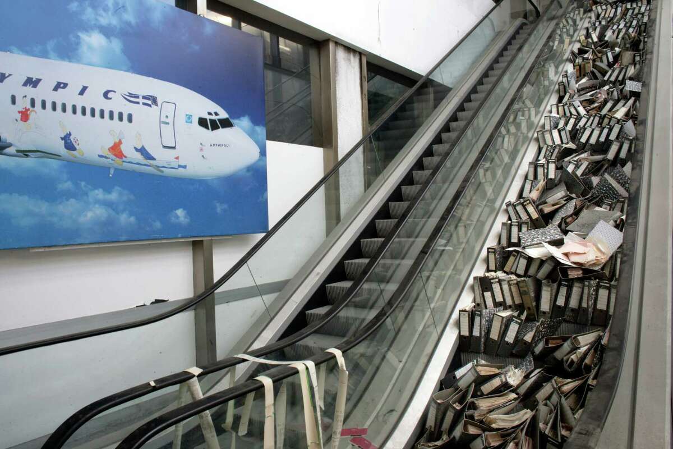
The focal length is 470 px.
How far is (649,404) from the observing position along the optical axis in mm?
1236

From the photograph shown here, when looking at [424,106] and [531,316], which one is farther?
[424,106]

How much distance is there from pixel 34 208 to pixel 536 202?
3.84 meters

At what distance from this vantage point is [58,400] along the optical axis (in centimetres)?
222

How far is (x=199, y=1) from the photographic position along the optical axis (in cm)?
381

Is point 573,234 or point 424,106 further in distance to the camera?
point 424,106

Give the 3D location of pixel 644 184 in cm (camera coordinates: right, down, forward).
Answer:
(159, -20, 241)

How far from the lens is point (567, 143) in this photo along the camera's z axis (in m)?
4.80

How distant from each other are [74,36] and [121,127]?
61cm

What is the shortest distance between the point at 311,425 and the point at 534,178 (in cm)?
348

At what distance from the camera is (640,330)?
1.52 metres

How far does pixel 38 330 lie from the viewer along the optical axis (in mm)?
2607

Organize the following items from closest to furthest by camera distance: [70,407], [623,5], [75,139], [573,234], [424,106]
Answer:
[70,407]
[75,139]
[573,234]
[424,106]
[623,5]

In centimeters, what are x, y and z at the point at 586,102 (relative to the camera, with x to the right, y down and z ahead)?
(291, -142, 543)

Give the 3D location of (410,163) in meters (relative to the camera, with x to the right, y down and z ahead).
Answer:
(0.84, -0.70, 5.35)

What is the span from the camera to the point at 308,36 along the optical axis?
517cm

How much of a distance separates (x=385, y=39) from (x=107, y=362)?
5.20 m

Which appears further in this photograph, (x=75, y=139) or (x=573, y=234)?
(x=573, y=234)

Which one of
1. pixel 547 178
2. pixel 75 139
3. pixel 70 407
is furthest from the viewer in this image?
pixel 547 178

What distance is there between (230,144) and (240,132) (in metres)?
0.16

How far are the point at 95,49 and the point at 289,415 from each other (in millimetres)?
2637

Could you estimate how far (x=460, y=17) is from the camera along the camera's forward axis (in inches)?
324

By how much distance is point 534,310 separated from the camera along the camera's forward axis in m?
3.29
